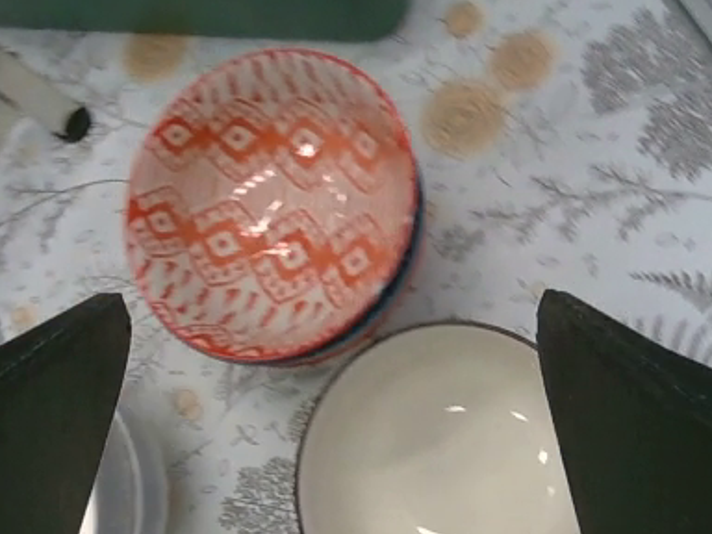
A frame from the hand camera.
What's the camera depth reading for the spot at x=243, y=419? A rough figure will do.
about 35 cm
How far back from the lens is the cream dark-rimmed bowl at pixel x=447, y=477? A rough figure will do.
about 30 cm
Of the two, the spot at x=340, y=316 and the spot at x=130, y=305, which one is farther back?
the spot at x=130, y=305
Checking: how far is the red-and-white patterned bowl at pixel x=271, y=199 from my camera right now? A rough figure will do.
about 31 cm
